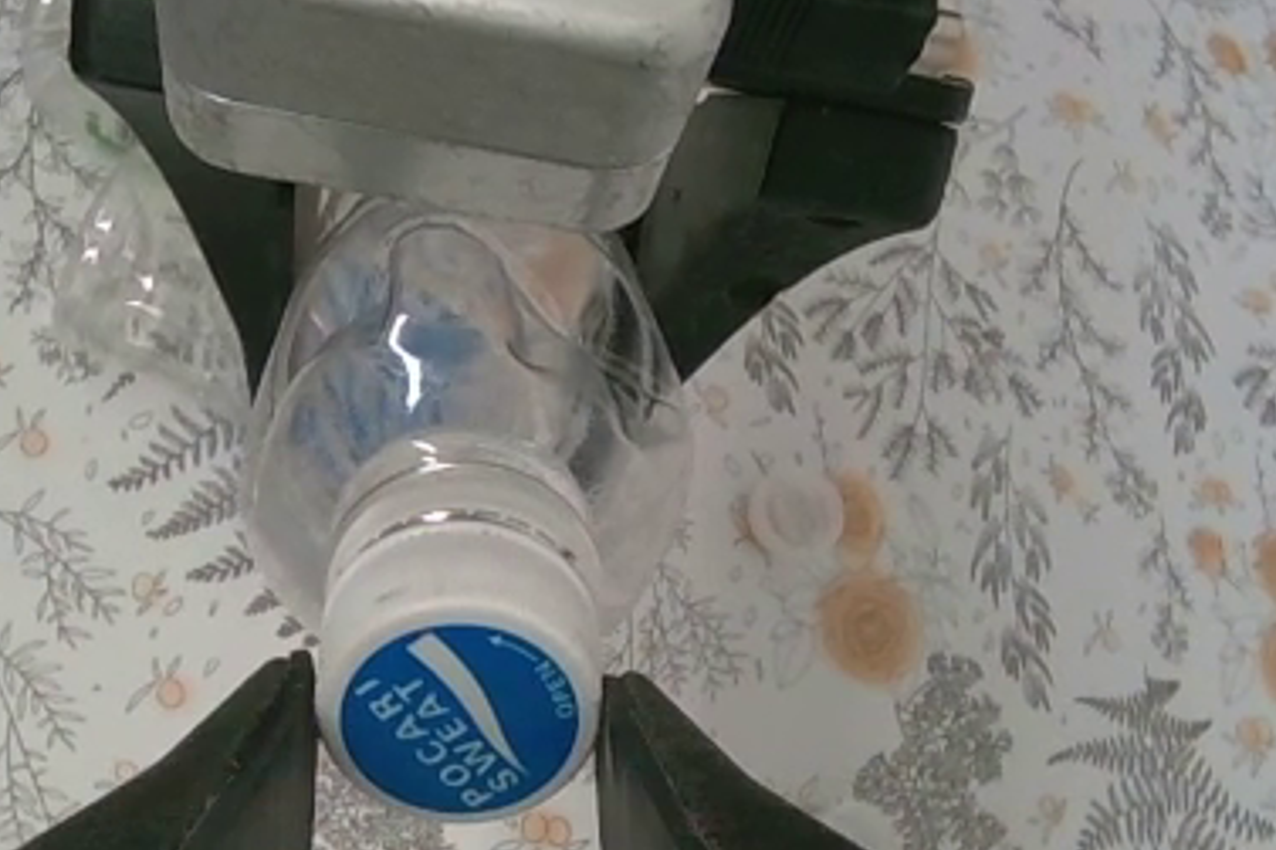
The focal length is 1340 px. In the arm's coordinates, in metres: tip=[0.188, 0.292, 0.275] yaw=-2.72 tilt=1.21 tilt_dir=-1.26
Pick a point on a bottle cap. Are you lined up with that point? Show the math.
Bottle cap: at (458, 682)
Where the gripper would land if it went straight down: (454, 700)
Offset right in the image ≈ -0.004 m
Offset up in the image ≈ -0.002 m
Image right, in the arm's axes = (cos(yaw), sin(yaw)) = (cos(-2.72), sin(-2.72)) = (-0.912, -0.409)
Image up, in the arm's axes = (-sin(yaw), cos(yaw)) = (0.409, -0.912)
Move = offset right * image right + offset up * image up = -0.004 * (-0.912, -0.409) + (-0.002) * (0.409, -0.912) = (0.003, 0.003) m
New position = tip + move = (0.188, 0.292) + (0.003, 0.003) = (0.191, 0.295) m
Distance to move = sqrt(0.003^2 + 0.003^2) = 0.004 m
Lined up (within 0.02 m)? 0.004 < 0.02, so yes
